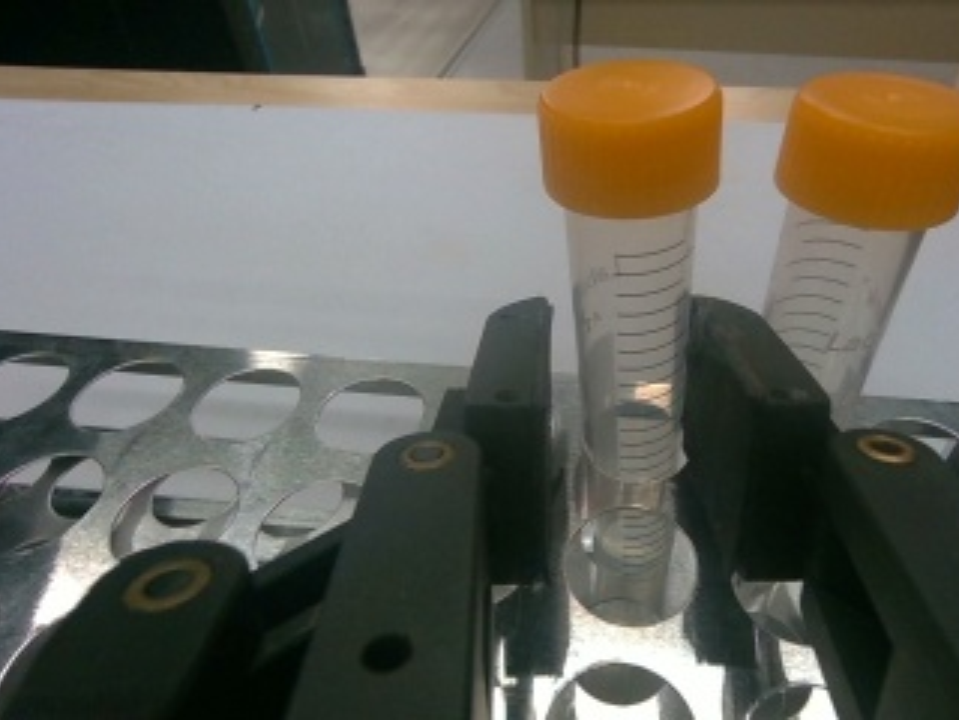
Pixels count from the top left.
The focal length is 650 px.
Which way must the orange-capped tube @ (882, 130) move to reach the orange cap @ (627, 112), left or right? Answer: left
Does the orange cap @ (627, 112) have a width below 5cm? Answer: Yes
